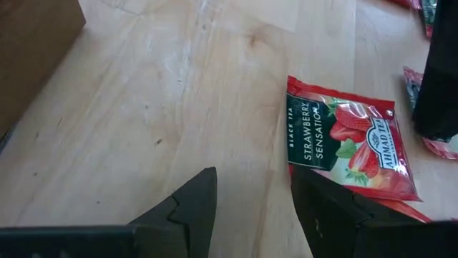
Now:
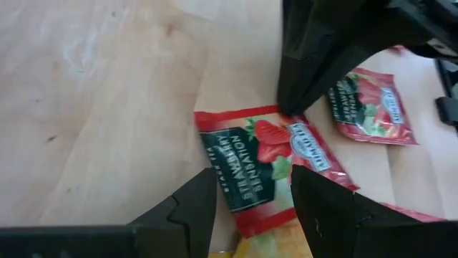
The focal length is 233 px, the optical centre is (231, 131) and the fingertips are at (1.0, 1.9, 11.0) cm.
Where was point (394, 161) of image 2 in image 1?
out of view
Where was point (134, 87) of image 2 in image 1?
[224, 95]
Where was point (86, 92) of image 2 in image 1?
[184, 98]
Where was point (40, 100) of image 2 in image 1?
[148, 107]
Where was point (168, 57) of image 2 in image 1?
[253, 67]
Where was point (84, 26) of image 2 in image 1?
[181, 38]
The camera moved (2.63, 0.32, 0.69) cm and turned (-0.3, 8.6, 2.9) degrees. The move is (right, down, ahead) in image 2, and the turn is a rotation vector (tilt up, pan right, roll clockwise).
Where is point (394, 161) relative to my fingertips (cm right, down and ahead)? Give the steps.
Match in image 1: out of view, so can't triangulate
Depth ≈ 16.3 cm
Right of the camera ≈ 11.6 cm
Down from the camera ≈ 2.1 cm
Offset = (right, down, depth) − fingertips = (11.6, 2.1, 16.3) − (1.0, 1.9, 11.0) = (10.6, 0.2, 5.3) cm
Would closing now pinch that exact spot? no
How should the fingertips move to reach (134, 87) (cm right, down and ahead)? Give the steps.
Match in image 1: (224, 95)
Lens distortion: small
Without the rotation = (224, 95) rotated by (0.3, -8.6, -2.9) degrees = (187, 94)
Disparity in x = 187 − 134 = 53 px
Pixels from centre = 187 − 231 = -44 px
Depth = (focal length × move right − pixels from centre × move ahead) ÷ disparity = (233 × 2.63 − (-44) × 0.69) ÷ 53 = (612.79 − (-30.36)) ÷ 53 = 643.15 ÷ 53 = 12.1 cm
Right of the camera = (x − centre x) × depth ÷ focal length = (134 − 231) × 12.1 ÷ 233 = -5.0 cm
Down from the camera = (y − centre y) × depth ÷ focal length = (87 − 131) × 12.1 ÷ 233 = -2.3 cm
Offset = (right, down, depth) − fingertips = (-5.0, -2.3, 12.1) − (1.0, 1.9, 11.0) = (-6.0, -4.2, 1.1) cm
Would closing now pinch that exact spot? no
